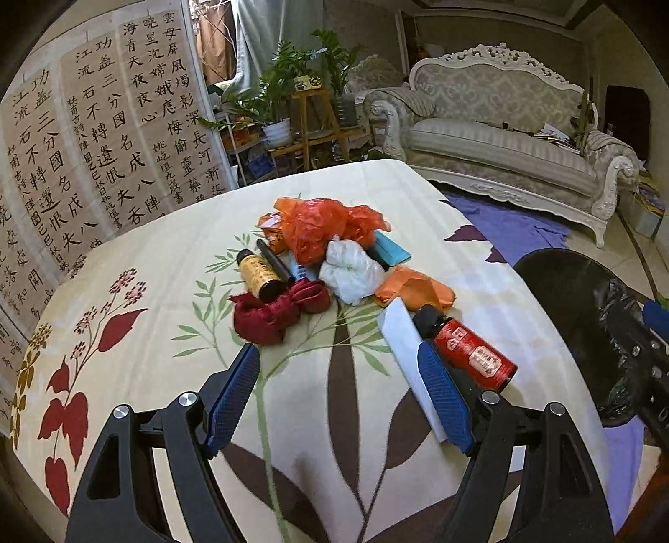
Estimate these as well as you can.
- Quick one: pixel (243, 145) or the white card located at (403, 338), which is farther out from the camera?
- Pixel (243, 145) lies farther out.
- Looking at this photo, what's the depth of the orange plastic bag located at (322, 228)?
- Close to 17 cm.
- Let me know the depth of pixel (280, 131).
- Roughly 115 cm from the viewpoint.
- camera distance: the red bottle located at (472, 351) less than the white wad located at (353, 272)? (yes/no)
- Yes
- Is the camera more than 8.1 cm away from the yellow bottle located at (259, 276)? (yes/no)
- Yes
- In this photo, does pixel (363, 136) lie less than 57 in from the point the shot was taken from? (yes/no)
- No
